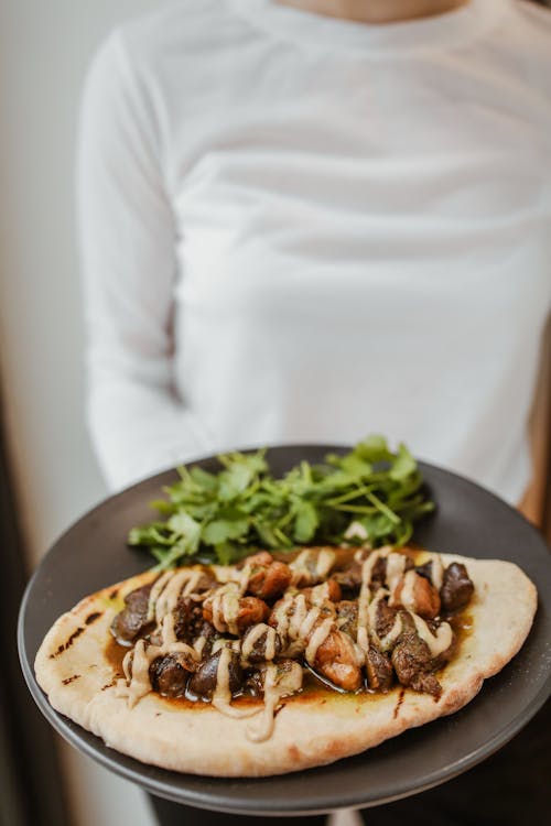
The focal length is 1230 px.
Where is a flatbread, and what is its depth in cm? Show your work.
Position in the image: (300, 717)
Edges: (62, 713), (516, 651)
Size in pixels = sqrt((516 - 62)^2 + (713 - 651)^2) = 458 px
Actual size ≈ 22.6 cm
Depth = focal length * actual size / size in pixels = 1230 * 22.6 / 458 = 60.7 cm
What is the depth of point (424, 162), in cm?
87.3
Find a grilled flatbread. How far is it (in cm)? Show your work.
Position in the image: (282, 653)
Edges: (44, 688), (533, 613)
Size in pixels = sqrt((533 - 44)^2 + (688 - 613)^2) = 495 px
Actual size ≈ 25.6 cm
Depth = focal length * actual size / size in pixels = 1230 * 25.6 / 495 = 63.6 cm
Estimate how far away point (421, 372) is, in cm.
89.8
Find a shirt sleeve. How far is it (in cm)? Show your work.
Position in the image: (127, 280)
Edges: (110, 35), (143, 475)
Size in pixels = sqrt((143 - 110)^2 + (475 - 35)^2) = 441 px
Actual size ≈ 32.5 cm
Depth = focal length * actual size / size in pixels = 1230 * 32.5 / 441 = 90.6 cm
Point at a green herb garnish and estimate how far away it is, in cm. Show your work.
Position in the image: (287, 507)
Edges: (130, 531), (421, 487)
Size in pixels = sqrt((421 - 130)^2 + (531 - 487)^2) = 294 px
Actual size ≈ 18.1 cm
Depth = focal length * actual size / size in pixels = 1230 * 18.1 / 294 = 75.7 cm
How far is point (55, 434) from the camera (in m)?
1.151
